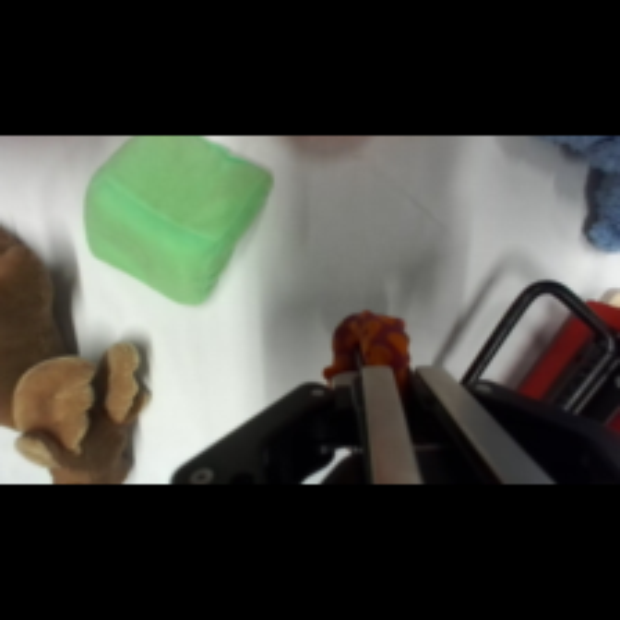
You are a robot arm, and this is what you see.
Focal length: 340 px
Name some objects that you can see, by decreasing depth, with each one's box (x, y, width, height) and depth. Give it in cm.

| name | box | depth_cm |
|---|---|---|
| brown moose plush toy | [0, 230, 149, 254] | 20.7 |
| green fabric cube | [86, 136, 188, 168] | 17.6 |

